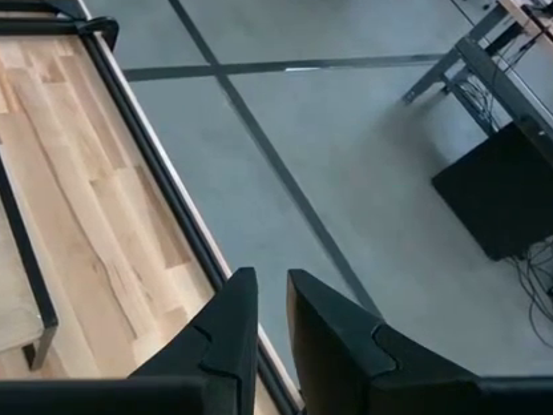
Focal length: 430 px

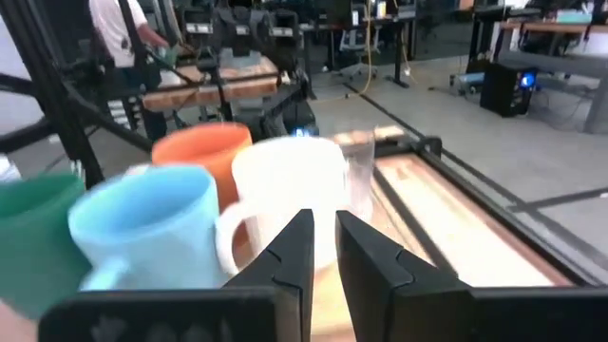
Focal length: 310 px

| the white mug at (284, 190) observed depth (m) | 0.22 |
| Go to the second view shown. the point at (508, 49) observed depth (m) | 3.46 |
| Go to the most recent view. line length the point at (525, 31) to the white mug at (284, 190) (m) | 4.19 |
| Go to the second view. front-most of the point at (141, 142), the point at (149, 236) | point at (149, 236) |
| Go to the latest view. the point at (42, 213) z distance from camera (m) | 0.19 |
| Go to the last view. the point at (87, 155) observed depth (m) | 0.62 |
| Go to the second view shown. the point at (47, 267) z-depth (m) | 0.20 |
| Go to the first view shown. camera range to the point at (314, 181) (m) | 2.16 |
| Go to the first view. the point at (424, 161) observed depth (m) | 2.78 |
